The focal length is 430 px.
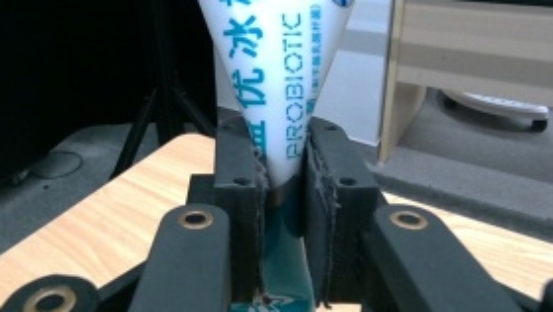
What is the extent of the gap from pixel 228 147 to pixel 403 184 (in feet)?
4.828

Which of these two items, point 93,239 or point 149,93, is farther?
point 149,93

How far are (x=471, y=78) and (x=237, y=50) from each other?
140.2cm

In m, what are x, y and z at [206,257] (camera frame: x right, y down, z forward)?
(-0.010, 0.014, 0.062)

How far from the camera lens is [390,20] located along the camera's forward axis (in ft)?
4.398

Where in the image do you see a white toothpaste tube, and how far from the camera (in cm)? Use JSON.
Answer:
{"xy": [277, 14], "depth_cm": 7.6}

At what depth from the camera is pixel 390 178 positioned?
152.1 cm

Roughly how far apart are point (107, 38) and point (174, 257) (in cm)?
173.2

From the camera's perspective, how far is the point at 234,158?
0.084 meters

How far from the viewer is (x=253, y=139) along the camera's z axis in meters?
0.091

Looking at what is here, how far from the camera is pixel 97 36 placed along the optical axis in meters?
1.553

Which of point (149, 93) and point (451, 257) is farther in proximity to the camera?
point (149, 93)

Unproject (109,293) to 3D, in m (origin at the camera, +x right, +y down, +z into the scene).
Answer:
(-0.025, 0.021, 0.064)

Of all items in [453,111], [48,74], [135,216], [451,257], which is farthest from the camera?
[453,111]

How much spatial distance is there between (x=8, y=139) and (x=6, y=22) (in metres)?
0.398

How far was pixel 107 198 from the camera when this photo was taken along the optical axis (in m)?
0.504

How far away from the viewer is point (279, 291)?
0.096 meters

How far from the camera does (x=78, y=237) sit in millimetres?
448
